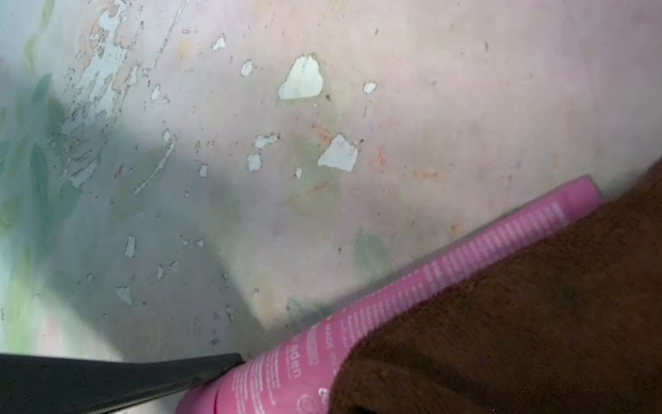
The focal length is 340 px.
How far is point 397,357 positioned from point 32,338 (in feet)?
0.888

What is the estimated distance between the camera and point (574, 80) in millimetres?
96

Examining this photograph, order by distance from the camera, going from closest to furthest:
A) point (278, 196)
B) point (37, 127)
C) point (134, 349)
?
point (278, 196) < point (134, 349) < point (37, 127)

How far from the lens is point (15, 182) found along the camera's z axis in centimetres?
26.3

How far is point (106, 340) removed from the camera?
0.190 meters

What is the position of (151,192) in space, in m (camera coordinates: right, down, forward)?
(-0.095, -0.006, 0.182)

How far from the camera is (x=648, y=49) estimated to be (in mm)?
89

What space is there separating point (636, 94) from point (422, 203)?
61 mm

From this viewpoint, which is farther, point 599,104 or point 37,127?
point 37,127

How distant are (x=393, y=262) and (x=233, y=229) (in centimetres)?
7.5

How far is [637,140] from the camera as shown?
87 millimetres

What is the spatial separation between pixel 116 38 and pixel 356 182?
185 mm

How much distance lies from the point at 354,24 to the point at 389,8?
0.047ft

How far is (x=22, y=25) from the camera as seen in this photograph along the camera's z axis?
0.281m

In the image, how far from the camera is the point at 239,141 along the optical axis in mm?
156

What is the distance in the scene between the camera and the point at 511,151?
0.101m

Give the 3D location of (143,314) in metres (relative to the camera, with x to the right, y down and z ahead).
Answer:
(-0.098, 0.052, 0.177)

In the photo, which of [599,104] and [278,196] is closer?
[599,104]

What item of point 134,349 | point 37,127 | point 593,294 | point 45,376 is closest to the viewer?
point 593,294

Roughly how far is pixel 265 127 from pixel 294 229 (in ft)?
0.146

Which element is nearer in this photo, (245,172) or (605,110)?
(605,110)

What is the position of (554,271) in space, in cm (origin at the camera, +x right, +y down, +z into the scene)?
(5.2, 1.4, 7.7)

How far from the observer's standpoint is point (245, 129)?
0.155 meters
